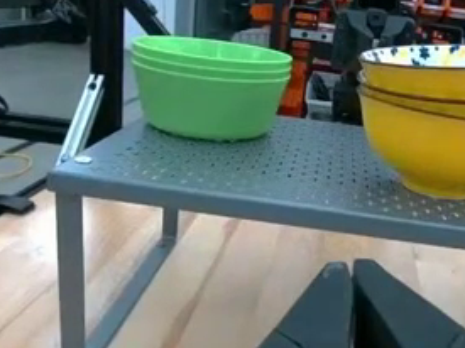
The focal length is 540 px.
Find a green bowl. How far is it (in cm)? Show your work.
Pixel: (205, 108)
Edges: (139, 96), (275, 110)
Span in pixels = sqrt((275 - 139)^2 + (110 - 96)^2) = 137 px
Physical span: about 10.0 cm
Depth = focal length * physical span / span in pixels = 540 * 10.0 / 137 = 39.4 cm
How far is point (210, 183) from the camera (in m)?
0.308
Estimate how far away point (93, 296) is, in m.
0.437
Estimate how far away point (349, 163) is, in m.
0.382
